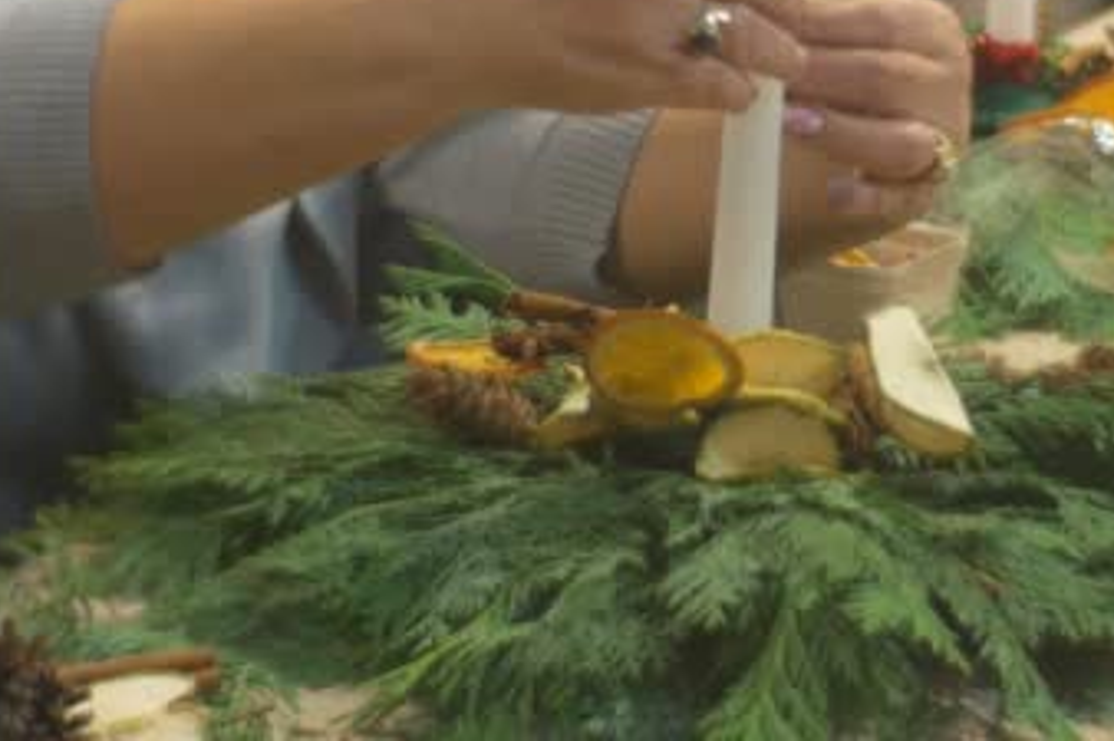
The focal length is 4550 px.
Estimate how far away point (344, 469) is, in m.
1.835
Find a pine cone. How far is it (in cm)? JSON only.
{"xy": [476, 410], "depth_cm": 185.6}
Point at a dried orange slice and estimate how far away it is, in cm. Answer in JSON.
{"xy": [1105, 100], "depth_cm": 232.3}
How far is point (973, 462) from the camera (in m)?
1.842
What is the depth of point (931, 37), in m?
2.078
